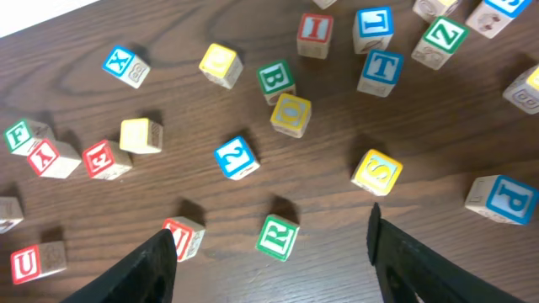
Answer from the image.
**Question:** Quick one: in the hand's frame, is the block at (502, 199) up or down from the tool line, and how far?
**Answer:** The up/down offset of the block at (502, 199) from the tool axis, in the gripper frame, is 50 mm down.

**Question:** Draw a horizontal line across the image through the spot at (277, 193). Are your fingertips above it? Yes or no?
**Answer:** No.

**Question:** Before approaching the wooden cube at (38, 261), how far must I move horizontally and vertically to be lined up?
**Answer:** Translate 223 mm to the left and 137 mm down.

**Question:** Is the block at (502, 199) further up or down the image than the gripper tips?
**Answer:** The block at (502, 199) is further up in the image.

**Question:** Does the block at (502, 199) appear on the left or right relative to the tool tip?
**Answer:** Right for the block at (502, 199).

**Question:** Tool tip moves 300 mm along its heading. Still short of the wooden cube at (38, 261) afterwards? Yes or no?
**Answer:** no

